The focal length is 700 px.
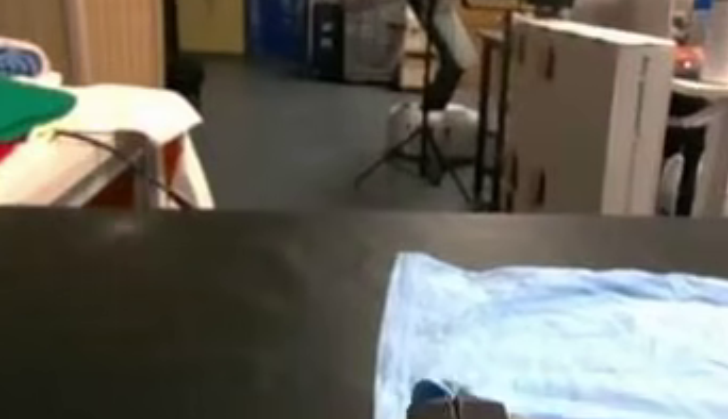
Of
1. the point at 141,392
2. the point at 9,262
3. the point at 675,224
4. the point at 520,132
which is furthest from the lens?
the point at 520,132

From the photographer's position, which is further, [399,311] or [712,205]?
[712,205]

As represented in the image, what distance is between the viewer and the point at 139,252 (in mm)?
496

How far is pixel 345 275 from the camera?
46.5 cm

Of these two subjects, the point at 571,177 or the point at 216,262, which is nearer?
the point at 216,262

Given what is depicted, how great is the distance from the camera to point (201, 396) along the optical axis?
0.34 m

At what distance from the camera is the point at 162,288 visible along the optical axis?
0.44 meters

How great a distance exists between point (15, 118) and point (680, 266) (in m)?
0.65

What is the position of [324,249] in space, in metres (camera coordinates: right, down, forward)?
(-0.027, 0.029, 0.503)

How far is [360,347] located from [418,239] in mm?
161

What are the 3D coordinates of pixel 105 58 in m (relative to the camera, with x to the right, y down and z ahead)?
(-0.757, -0.442, 2.159)

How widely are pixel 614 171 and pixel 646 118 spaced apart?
113 mm

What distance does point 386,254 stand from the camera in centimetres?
49.6

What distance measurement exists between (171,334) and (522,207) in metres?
1.59

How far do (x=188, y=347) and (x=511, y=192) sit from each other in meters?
1.68

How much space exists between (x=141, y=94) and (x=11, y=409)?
812 mm

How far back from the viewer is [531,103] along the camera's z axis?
5.793 feet

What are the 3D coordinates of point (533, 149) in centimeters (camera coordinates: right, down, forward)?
(43.4, -15.1, 176.5)

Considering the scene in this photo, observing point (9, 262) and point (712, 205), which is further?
point (712, 205)

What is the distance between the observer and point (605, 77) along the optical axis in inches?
50.77

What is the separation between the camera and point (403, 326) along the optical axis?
388 millimetres

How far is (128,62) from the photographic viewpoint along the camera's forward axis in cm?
230.3

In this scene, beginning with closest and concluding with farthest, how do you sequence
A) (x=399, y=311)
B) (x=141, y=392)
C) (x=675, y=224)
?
(x=141, y=392)
(x=399, y=311)
(x=675, y=224)
